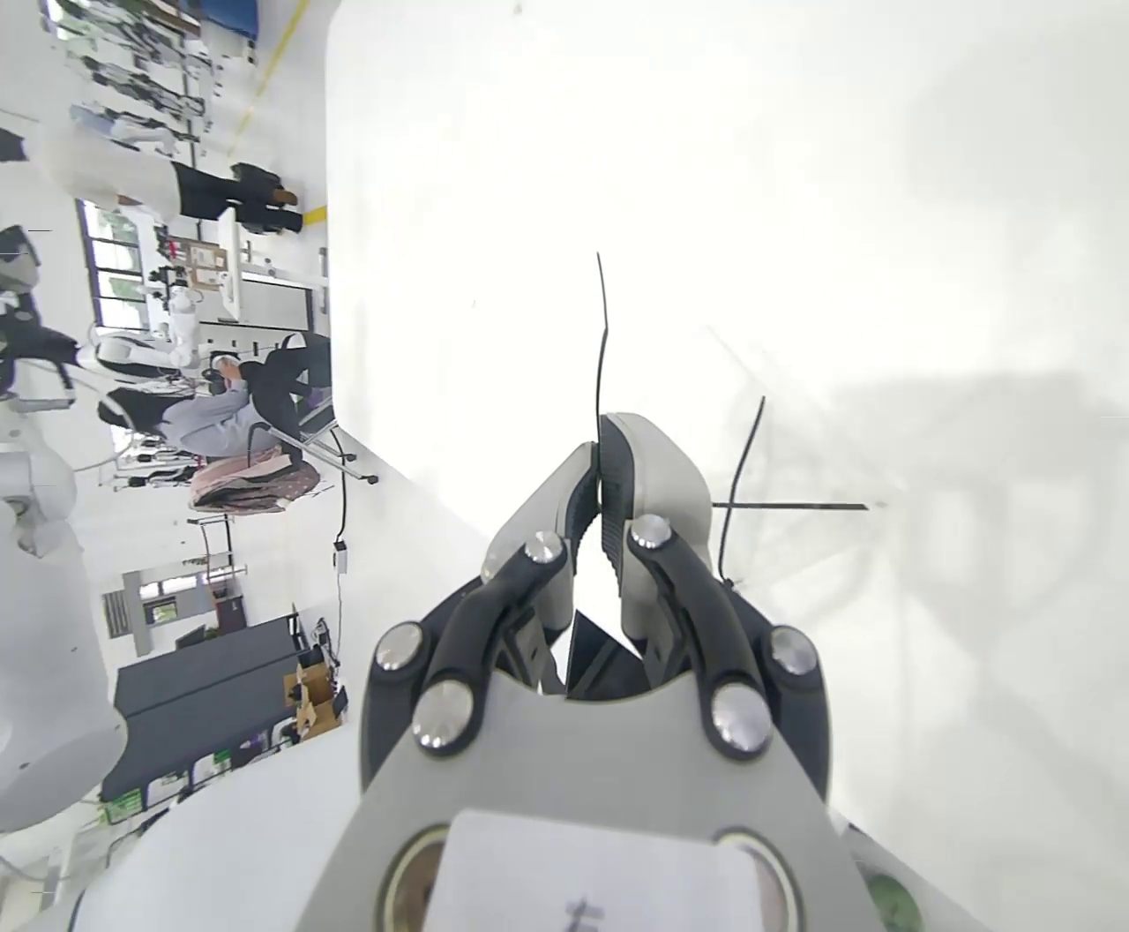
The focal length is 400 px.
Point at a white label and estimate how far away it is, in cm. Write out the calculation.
Position in the image: (507, 872)
Endpoints: (439, 871), (755, 871)
Apparent span = 755 - 439 = 316 px
Physical span: about 3.6 cm
Depth = focal length * physical span / apparent span = 400 * 3.6 / 316 = 4.6 cm
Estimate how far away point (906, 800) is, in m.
0.154
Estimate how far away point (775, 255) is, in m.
0.172
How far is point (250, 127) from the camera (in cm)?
390.8
